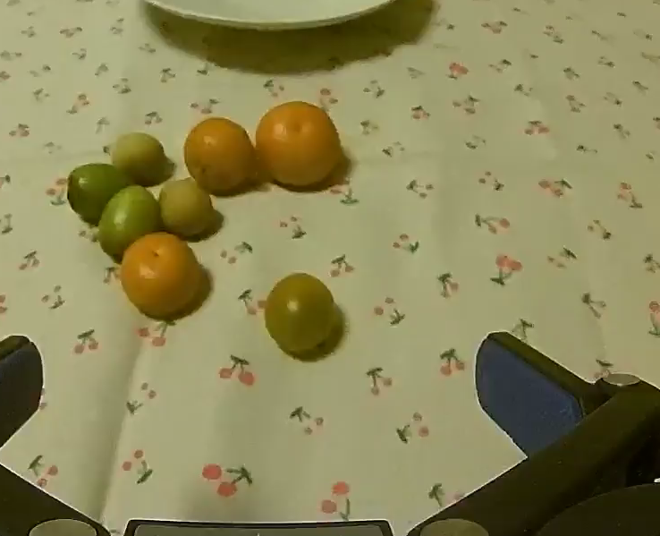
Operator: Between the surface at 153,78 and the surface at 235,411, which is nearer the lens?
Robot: the surface at 235,411
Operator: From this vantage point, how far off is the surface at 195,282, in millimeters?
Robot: 278 millimeters
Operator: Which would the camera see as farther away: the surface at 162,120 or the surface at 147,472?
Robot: the surface at 162,120
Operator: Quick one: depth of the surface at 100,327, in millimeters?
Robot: 273 millimeters
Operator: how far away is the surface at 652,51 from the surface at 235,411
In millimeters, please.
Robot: 373 millimeters
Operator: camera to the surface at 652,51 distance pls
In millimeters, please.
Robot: 417 millimeters
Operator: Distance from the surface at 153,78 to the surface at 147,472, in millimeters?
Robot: 249 millimeters
